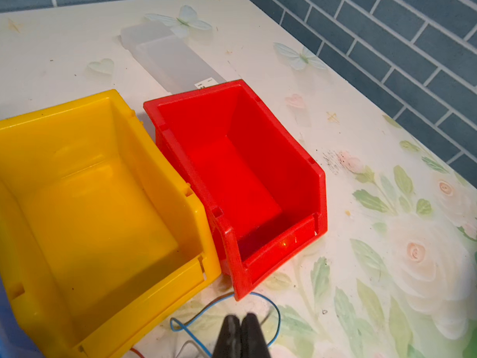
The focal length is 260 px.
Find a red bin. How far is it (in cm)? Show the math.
Location: (317, 178)
Edges: (204, 89), (292, 257)
Size in pixels = √((292 - 204)² + (257 - 89)²) = 190 px
Real size ≈ 17.9 cm
Distance from the camera = focal length · real size / size in pixels = 260 · 17.9 / 190 = 24.5 cm
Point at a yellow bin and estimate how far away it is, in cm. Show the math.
Location: (36, 121)
Edges: (52, 107), (138, 341)
Size in pixels = √((138 - 52)² + (341 - 107)²) = 249 px
Real size ≈ 17.8 cm
Distance from the camera = focal length · real size / size in pixels = 260 · 17.8 / 249 = 18.6 cm
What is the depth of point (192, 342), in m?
0.214
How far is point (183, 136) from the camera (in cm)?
29.4
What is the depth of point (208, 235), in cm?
20.4
